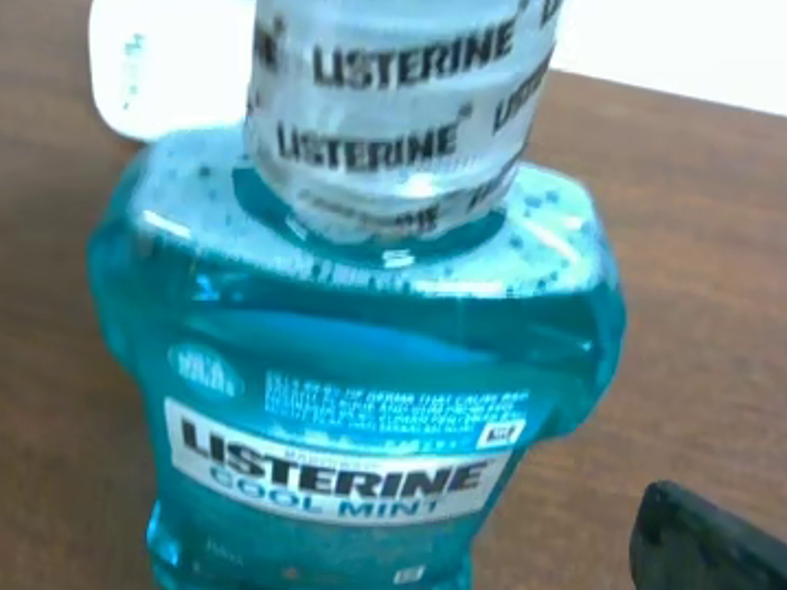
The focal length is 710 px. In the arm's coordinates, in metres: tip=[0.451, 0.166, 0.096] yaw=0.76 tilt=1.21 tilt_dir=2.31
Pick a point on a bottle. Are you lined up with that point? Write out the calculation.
Bottle: at (373, 367)
Going straight down, the gripper lands: below the picture
Gap right in the picture ≈ 0.010 m
Gap up in the picture ≈ 0.012 m
Picture right, in the arm's axes = (cos(yaw), sin(yaw)) = (cos(0.76), sin(0.76)) = (0.725, 0.689)
Picture up, in the arm's axes = (-sin(yaw), cos(yaw)) = (-0.689, 0.725)
Move = gap right * picture right + gap up * picture up = 0.010 * (0.725, 0.689) + 0.012 * (-0.689, 0.725) = (-0.001, 0.016) m
Target = tip + move = (0.451, 0.166) + (-0.001, 0.016) = (0.450, 0.182) m
Length of the move = sqrt((-0.001)^2 + 0.016^2) = 0.016 m
Lined up (within 0.02 m)? 0.016 < 0.02, so yes
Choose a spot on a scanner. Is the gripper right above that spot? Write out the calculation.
Scanner: at (132, 49)
Going straight down, the gripper lands: below the picture
Gap right in the picture ≈ -0.061 m
Gap up in the picture ≈ 0.217 m
Picture right, in the arm's axes = (cos(yaw), sin(yaw)) = (cos(0.76), sin(0.76)) = (0.725, 0.689)
Picture up, in the arm's axes = (-sin(yaw), cos(yaw)) = (-0.689, 0.725)
Move = gap right * picture right + gap up * picture up = -0.061 * (0.725, 0.689) + 0.217 * (-0.689, 0.725) = (-0.194, 0.115) m
Target = tip + move = (0.451, 0.166) + (-0.194, 0.115) = (0.257, 0.281) m
Length of the move = sqrt((-0.194)^2 + 0.115^2) = 0.226 m
Lined up (within 0.02 m)? 0.226 >= 0.02, so no
